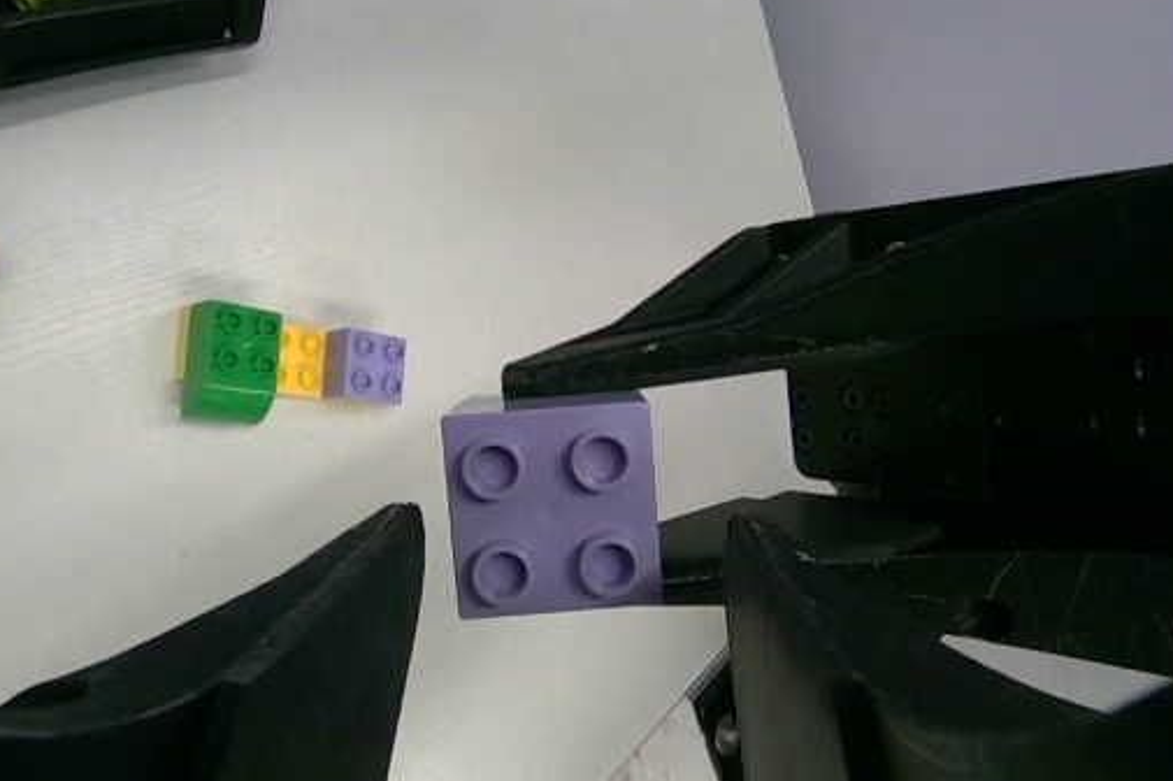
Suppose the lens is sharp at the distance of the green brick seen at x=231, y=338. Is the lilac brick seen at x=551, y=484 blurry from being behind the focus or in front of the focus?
In front of the focus
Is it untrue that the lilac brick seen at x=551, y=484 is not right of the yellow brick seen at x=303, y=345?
Yes
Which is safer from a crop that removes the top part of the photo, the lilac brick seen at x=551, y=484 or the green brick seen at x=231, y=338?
The lilac brick
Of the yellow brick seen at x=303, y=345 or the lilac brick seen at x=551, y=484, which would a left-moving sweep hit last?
The yellow brick
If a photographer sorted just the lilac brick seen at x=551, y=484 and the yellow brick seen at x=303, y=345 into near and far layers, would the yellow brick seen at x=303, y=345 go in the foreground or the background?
The background
